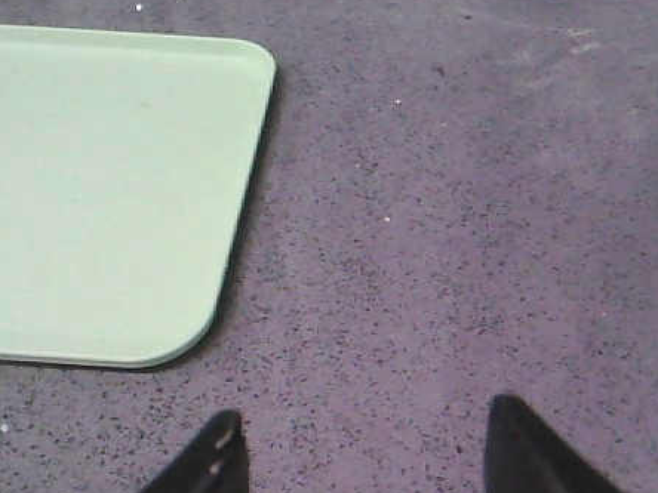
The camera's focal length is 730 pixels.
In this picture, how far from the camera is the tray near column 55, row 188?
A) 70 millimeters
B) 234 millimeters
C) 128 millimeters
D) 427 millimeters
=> D
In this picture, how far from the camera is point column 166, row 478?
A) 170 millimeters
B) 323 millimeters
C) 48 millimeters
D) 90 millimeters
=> D
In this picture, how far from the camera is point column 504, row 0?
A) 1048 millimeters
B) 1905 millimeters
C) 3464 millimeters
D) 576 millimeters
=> D
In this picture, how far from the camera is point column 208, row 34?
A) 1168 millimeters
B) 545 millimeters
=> B
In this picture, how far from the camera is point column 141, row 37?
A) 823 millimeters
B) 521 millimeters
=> B
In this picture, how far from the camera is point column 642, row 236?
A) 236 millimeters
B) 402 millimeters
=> B
